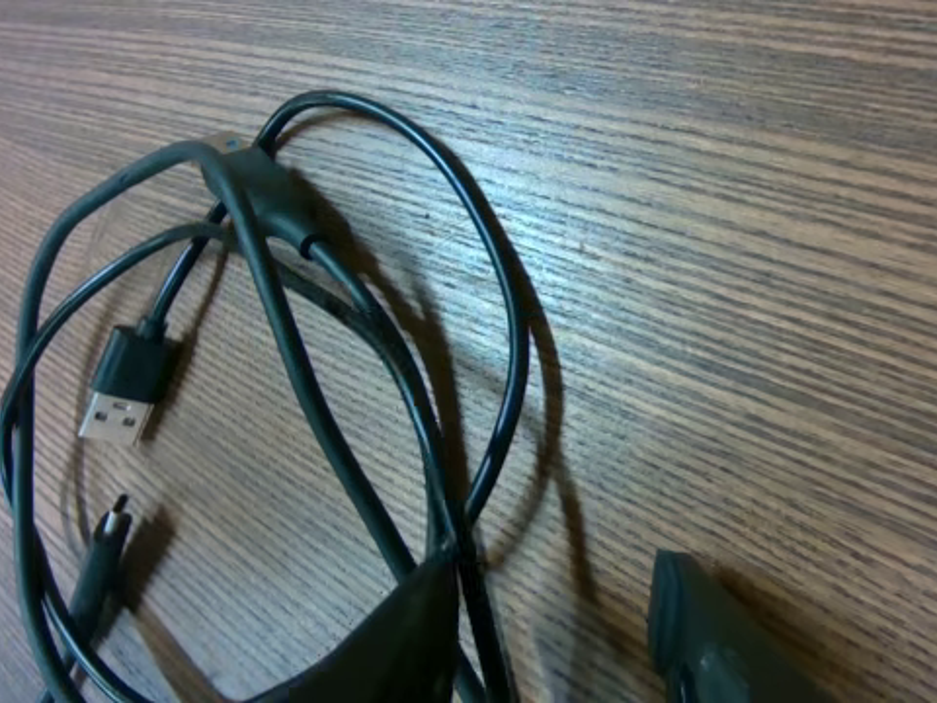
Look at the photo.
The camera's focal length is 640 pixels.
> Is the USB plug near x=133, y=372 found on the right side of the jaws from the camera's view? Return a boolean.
false
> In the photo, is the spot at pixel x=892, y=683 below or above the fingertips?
below
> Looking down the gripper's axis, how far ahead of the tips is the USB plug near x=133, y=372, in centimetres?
approximately 6.2 centimetres
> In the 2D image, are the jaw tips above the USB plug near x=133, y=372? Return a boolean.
false
